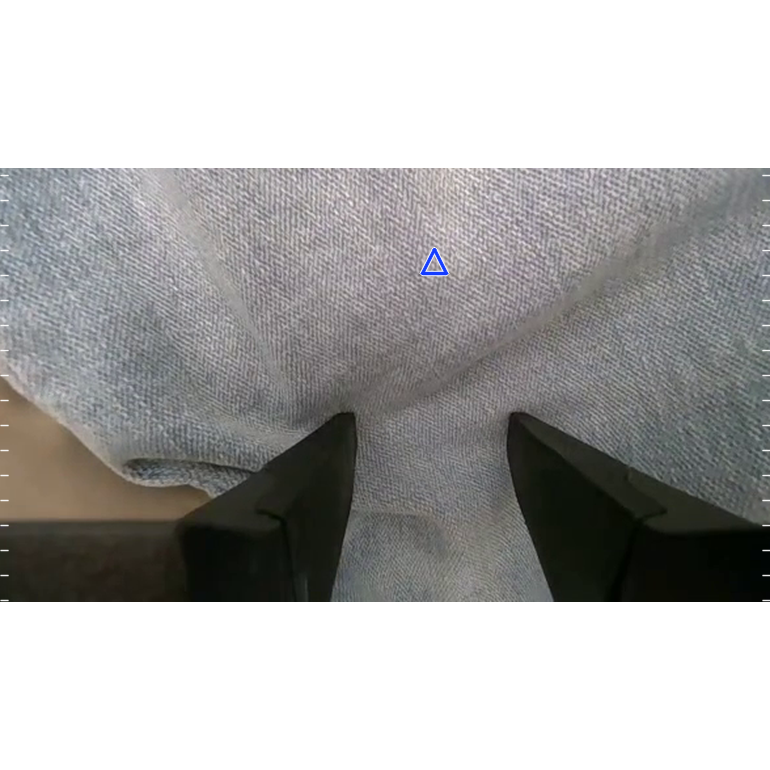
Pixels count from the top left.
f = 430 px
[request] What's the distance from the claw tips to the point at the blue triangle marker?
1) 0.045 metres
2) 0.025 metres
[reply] 1
